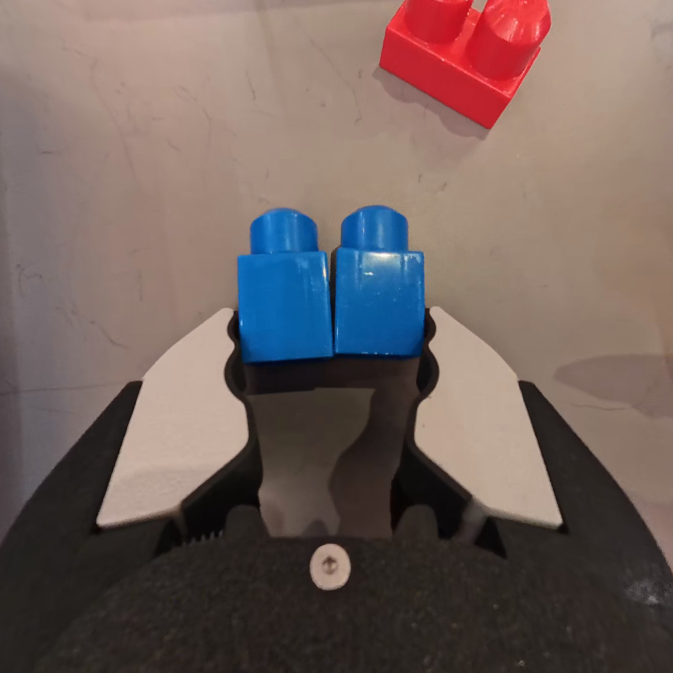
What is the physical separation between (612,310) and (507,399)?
0.11m

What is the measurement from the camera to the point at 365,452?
14.0 centimetres

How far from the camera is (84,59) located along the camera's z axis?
156 millimetres

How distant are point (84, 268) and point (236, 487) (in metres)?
0.13

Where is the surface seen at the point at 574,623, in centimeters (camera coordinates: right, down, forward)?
(3.1, 3.7, 4.4)

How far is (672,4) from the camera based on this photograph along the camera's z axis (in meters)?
0.18

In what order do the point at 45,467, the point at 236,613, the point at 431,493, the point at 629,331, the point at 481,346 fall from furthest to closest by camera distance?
the point at 629,331, the point at 45,467, the point at 481,346, the point at 431,493, the point at 236,613

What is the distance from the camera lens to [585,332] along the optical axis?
0.15m

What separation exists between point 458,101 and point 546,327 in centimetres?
11.3

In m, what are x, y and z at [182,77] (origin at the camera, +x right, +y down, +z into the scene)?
(-0.073, -0.122, 0.157)

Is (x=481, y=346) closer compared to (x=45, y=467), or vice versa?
(x=481, y=346)

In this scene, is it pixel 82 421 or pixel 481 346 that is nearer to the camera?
pixel 481 346

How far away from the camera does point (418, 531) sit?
0.06 meters

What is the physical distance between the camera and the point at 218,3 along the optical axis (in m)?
0.16

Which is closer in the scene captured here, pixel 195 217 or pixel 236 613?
pixel 236 613

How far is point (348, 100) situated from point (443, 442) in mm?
163

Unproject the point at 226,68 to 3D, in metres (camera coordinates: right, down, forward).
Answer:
(-0.052, -0.128, 0.159)

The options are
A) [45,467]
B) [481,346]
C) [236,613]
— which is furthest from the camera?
[45,467]

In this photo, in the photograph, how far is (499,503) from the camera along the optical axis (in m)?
0.06

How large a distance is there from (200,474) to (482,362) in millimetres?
77

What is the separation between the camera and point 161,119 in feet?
0.51

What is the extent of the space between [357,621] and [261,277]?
0.311 ft

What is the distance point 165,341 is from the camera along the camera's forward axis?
14.1 centimetres
